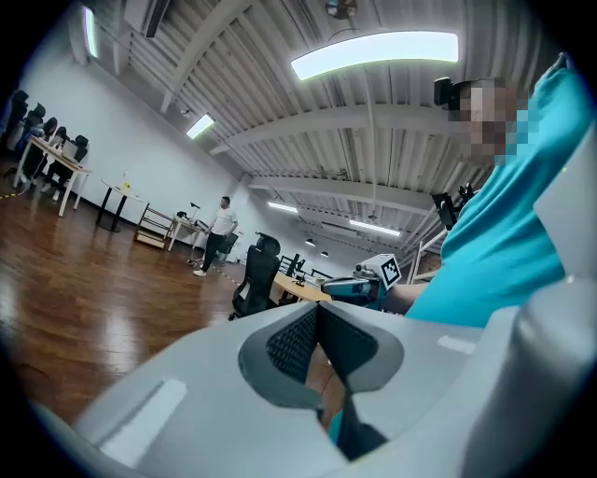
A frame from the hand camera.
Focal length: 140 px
- From where the camera sits, does the spot at pixel (x=312, y=188) lie nearer than the spot at pixel (x=319, y=127)? Yes or no?
- no
- Distance between the spot at pixel (x=189, y=183) and the spot at pixel (x=354, y=254) please
Round it. Reply in plain English.
- Straight-line distance, the spot at pixel (x=189, y=183) to the spot at pixel (x=354, y=254): 20 feet.
- The spot at pixel (x=298, y=223) is it farther from camera than the spot at pixel (x=189, y=183)? Yes or no?
- yes
- Is the spot at pixel (x=351, y=194) farther from the camera than the spot at pixel (x=203, y=189), or is it the other way around? Use a full sentence.
- Out of the spot at pixel (x=351, y=194) and the spot at pixel (x=203, y=189), the one further from the camera is the spot at pixel (x=203, y=189).
- i need the depth for the spot at pixel (x=354, y=254)
Round it. Use a full sentence.
- The distance between the lens and the spot at pixel (x=354, y=254) is 17 feet.
- Next, the distance between the spot at pixel (x=298, y=223) and the spot at pixel (x=203, y=189). Round it. Use a full sentence.
- Measured in 3D, the distance from the spot at pixel (x=298, y=223) to the spot at pixel (x=203, y=189) is 12 feet.
